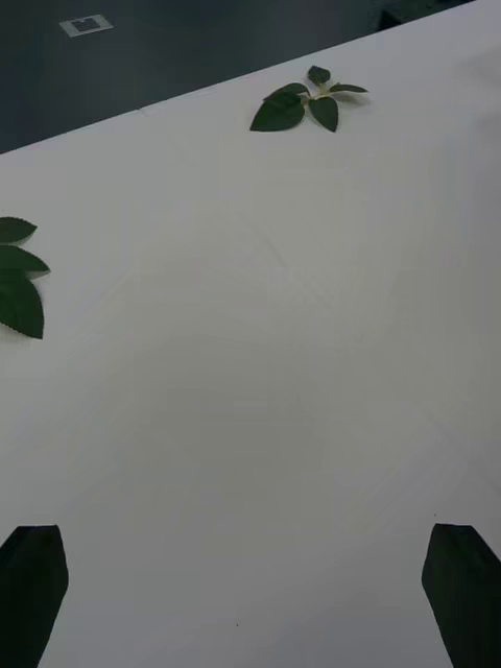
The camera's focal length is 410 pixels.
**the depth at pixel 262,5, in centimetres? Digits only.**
224.0

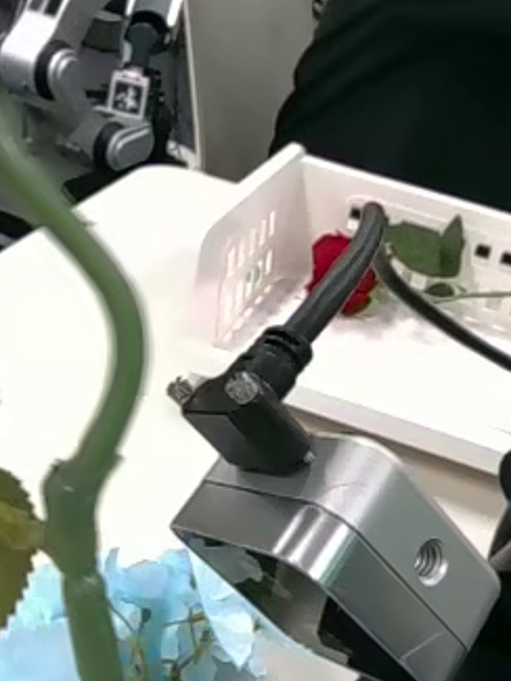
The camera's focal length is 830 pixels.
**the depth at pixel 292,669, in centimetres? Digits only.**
43.3

